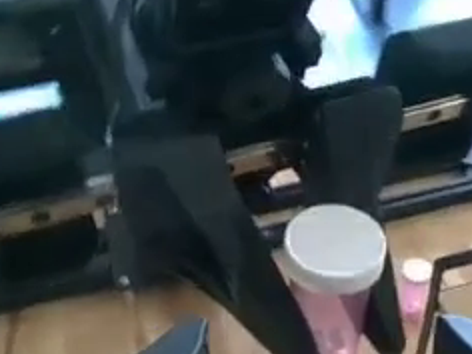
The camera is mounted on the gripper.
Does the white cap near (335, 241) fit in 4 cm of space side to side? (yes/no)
Yes.
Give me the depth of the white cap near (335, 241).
16.1 cm.
